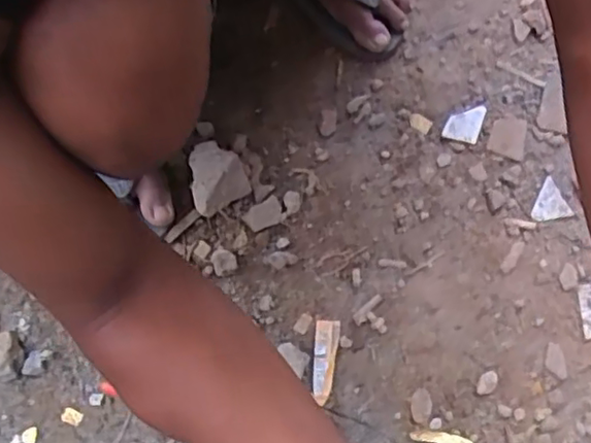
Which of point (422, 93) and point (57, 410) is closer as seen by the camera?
point (57, 410)

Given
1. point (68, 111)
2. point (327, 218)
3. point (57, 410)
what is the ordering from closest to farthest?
1. point (68, 111)
2. point (57, 410)
3. point (327, 218)

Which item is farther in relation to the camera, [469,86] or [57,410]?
[469,86]

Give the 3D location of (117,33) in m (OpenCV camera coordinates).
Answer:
(-0.081, -0.085, 0.288)

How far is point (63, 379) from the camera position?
629 millimetres

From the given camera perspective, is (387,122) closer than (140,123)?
No

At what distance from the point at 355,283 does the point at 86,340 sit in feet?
1.129

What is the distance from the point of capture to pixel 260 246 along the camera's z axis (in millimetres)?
677

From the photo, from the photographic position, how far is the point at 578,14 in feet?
1.048

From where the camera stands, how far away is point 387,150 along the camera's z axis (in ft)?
2.333

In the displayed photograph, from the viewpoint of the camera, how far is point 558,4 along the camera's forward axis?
334mm

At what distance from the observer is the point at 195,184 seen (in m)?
0.656

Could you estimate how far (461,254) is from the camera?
0.682 metres

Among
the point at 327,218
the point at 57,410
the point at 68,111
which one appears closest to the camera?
the point at 68,111

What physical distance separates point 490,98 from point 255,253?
31.4cm

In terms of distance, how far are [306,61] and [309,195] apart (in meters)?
0.160

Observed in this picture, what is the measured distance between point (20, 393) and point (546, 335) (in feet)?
1.728

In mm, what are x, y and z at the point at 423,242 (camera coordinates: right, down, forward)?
(133, 22, 686)

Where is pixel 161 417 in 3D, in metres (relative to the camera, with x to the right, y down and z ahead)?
(-0.080, 0.117, 0.379)

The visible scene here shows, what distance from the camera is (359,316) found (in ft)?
2.163

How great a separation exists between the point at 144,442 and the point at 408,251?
32.8cm

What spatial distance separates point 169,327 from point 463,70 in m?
0.499

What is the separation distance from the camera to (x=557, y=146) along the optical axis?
2.332 ft
